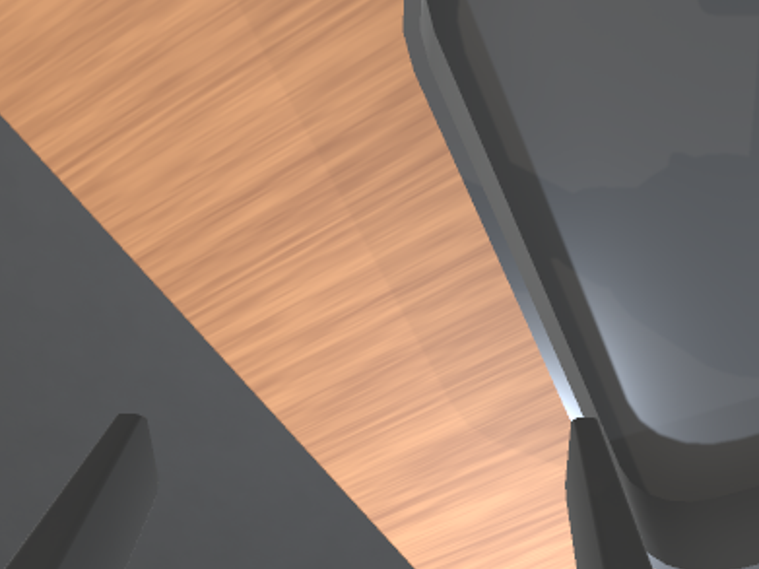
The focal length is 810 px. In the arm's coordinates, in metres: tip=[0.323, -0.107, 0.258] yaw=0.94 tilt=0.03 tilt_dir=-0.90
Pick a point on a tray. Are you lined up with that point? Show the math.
Tray: pixel (723, 173)
Going straight down, the gripper lands at: (423, 61)
Offset right in the image ≈ 0.116 m
Offset up in the image ≈ -0.042 m
Image right, in the arm's axes = (cos(yaw), sin(yaw)) = (cos(0.94), sin(0.94)) = (0.590, 0.808)
Image up, in the arm's axes = (-sin(yaw), cos(yaw)) = (-0.808, 0.590)
Move = offset right · image right + offset up · image up = 0.116 · (0.590, 0.808) + (-0.042) · (-0.808, 0.590) = (0.102, 0.069) m
Goal = tip + move = (0.323, -0.107) + (0.102, 0.069) = (0.425, -0.038) m
Length of the move = √(0.102² + 0.069²) = 0.123 m
Lined up (within 0.02 m)? 0.123 ≥ 0.02, so no
